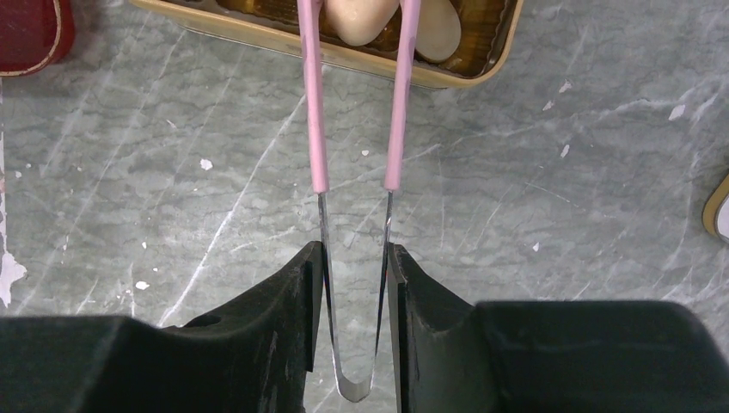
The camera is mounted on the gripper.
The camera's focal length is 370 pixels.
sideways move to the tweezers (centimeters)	1.5 to the left
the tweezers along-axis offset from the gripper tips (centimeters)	3.6
